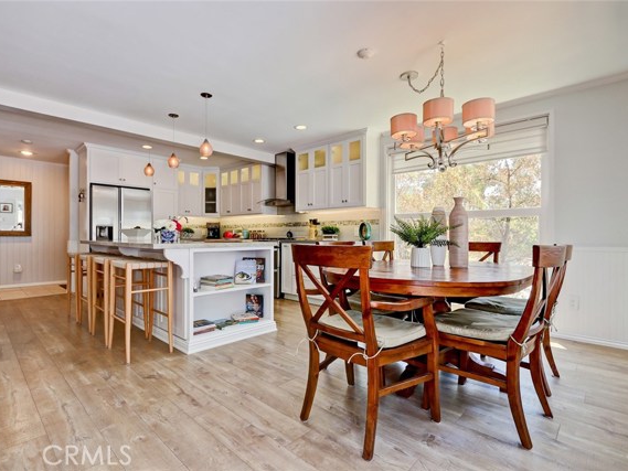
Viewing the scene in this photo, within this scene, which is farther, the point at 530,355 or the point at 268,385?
the point at 268,385

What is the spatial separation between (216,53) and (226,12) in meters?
0.49

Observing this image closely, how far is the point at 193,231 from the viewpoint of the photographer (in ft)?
21.9

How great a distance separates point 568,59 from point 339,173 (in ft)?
8.61

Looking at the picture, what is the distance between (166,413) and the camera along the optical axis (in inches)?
69.7

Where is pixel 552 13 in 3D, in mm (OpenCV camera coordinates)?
(1458, -1361, 2073)

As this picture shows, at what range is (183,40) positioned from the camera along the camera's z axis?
89.5 inches

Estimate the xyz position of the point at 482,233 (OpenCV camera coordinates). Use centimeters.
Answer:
(188, -3, 376)

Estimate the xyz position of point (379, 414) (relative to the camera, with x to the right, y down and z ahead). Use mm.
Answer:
(351, 972, 1807)

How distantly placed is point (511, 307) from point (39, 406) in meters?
2.86

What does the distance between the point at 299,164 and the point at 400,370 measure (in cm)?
354

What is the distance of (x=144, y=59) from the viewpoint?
2492 mm

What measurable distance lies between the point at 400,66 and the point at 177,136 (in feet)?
9.51

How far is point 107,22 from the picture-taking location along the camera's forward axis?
81.5 inches

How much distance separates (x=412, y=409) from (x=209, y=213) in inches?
218

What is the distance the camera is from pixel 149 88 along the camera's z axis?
2988mm

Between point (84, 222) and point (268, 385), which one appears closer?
point (268, 385)

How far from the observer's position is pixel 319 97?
3308 millimetres

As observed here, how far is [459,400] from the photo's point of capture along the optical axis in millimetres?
1957

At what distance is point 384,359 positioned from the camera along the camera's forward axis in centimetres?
149

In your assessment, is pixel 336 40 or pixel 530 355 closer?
pixel 530 355

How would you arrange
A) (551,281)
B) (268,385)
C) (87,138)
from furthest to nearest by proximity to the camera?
(87,138) → (268,385) → (551,281)

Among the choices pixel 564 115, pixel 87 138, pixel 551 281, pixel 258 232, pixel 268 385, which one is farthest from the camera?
pixel 258 232
